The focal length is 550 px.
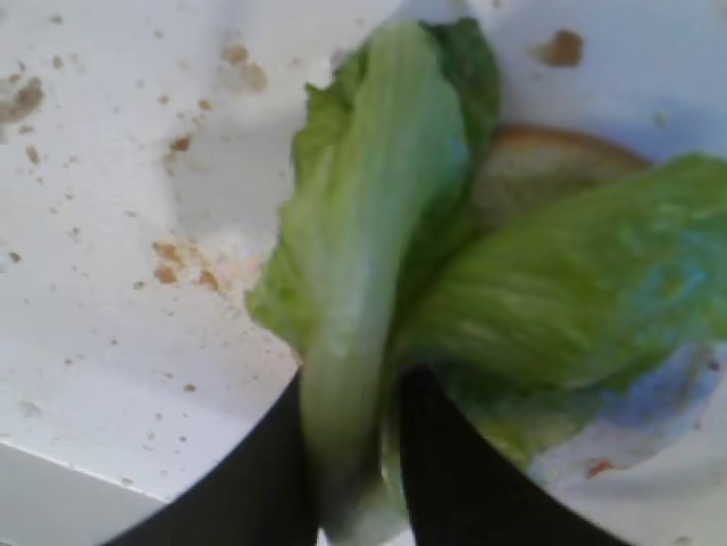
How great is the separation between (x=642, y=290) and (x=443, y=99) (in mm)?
45

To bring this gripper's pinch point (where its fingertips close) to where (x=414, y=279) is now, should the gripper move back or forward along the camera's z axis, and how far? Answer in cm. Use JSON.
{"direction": "back", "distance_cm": 1.8}

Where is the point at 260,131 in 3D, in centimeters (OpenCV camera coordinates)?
(-2.2, -2.6, 11.4)

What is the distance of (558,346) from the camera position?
0.096 meters

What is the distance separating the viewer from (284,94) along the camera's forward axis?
0.110 m

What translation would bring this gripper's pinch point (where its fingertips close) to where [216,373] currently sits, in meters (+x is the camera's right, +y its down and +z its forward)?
(-0.040, -0.001, 0.030)

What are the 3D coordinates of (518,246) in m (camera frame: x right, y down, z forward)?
(0.026, -0.002, 0.096)

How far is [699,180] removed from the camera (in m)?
0.090

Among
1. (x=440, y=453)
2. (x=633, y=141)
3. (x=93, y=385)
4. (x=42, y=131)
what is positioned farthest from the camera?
(x=93, y=385)

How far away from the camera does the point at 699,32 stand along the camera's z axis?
0.093 m

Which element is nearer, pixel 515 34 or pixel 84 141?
pixel 515 34

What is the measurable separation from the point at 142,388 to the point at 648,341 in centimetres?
12.9

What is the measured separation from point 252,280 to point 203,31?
0.055 meters

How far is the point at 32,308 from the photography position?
150 millimetres

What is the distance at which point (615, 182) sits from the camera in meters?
0.103

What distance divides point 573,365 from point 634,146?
42mm

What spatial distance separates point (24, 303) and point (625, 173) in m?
0.149

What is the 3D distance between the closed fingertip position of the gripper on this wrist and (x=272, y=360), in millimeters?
35

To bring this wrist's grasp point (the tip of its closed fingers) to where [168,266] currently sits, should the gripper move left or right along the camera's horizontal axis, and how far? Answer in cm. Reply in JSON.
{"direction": "left", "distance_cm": 4.8}

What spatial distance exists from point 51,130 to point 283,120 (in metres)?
0.053

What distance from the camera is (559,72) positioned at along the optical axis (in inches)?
3.90

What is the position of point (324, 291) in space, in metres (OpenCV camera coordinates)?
(-0.007, 0.006, 0.092)

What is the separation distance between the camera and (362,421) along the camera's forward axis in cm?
9.3

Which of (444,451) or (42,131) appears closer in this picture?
(444,451)

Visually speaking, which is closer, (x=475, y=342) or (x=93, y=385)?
(x=475, y=342)

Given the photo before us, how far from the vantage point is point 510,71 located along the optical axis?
0.329 feet

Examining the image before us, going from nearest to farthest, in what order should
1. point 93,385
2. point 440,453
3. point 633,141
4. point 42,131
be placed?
point 440,453, point 633,141, point 42,131, point 93,385
